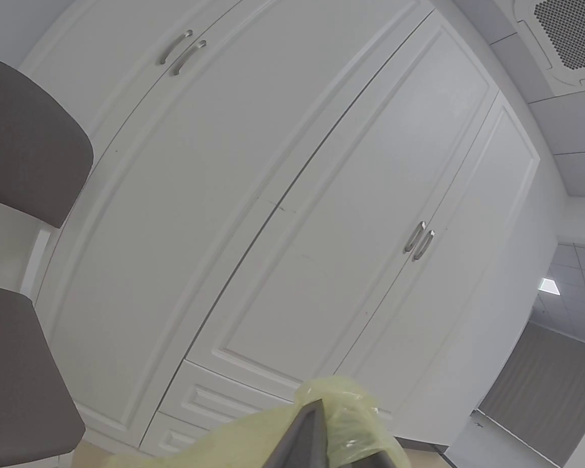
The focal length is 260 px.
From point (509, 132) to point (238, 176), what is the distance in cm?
102.0

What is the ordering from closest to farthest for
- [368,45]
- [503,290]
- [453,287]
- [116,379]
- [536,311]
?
[116,379], [368,45], [453,287], [503,290], [536,311]

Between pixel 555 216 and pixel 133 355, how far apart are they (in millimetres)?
3160

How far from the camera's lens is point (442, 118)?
2.355 feet

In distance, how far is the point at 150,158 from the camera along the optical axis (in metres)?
0.549

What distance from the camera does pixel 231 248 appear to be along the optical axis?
0.602 m

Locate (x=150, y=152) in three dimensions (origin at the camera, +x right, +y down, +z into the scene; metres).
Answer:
(-0.315, -0.185, 0.548)

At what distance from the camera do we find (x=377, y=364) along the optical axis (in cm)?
72.3

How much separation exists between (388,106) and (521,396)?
7.185 m

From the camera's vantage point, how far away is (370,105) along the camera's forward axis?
659mm

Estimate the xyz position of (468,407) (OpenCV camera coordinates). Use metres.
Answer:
(1.521, 1.493, 1.653)

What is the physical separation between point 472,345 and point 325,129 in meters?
1.917

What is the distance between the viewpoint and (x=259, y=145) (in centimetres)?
60.3

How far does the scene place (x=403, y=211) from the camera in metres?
0.705

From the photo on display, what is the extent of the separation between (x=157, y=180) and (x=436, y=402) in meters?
2.171

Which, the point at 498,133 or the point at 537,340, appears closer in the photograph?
the point at 498,133

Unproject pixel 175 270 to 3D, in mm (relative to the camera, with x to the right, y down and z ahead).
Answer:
(-269, 78, 576)

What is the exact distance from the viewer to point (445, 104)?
2.353 feet

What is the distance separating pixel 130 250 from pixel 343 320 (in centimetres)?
56.3

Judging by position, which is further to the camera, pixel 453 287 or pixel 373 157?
pixel 453 287

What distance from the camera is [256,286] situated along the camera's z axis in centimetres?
62.2

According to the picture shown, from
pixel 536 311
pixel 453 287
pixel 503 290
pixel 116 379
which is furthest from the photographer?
pixel 536 311

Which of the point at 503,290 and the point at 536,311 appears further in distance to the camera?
the point at 536,311
